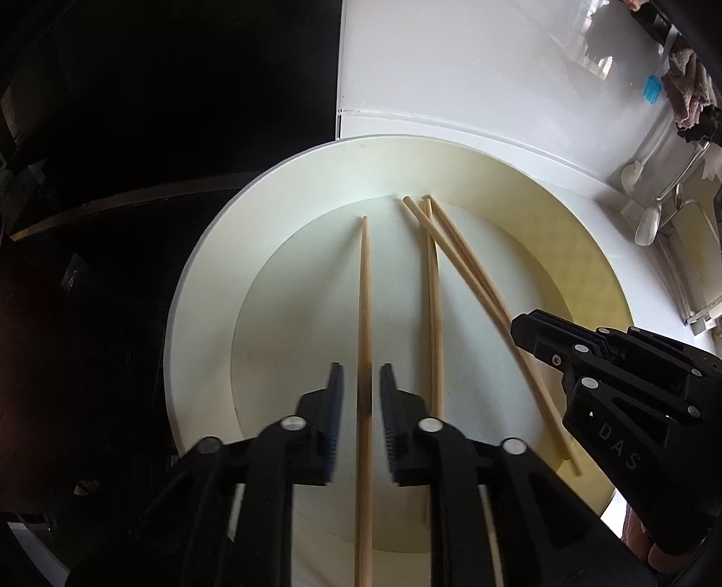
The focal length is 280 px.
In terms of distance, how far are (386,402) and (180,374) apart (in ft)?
0.29

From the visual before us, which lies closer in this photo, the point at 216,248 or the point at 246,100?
the point at 216,248

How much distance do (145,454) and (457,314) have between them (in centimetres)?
24.6

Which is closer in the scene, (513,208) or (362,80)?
(513,208)

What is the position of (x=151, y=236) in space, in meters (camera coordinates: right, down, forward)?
(-0.210, -0.065, 0.214)

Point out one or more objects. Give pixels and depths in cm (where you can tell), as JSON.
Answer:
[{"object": "cream plate", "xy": [198, 288], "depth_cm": 12.1}, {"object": "crumpled cloth", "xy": [690, 86]}]

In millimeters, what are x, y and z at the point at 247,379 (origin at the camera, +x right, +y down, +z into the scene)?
(-66, 45, 148)

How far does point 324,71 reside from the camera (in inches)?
6.15

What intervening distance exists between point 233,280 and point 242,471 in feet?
0.38

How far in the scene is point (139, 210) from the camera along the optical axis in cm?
22.9

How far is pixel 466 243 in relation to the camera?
7.88 inches

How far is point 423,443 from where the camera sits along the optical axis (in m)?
0.07

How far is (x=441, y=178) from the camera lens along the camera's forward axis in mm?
203

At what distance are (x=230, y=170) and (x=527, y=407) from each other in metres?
0.33

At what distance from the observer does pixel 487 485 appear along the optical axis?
0.06 metres

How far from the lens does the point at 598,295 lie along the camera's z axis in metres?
0.16

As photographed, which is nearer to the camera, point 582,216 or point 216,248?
point 216,248

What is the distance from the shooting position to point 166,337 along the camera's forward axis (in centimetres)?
9.8
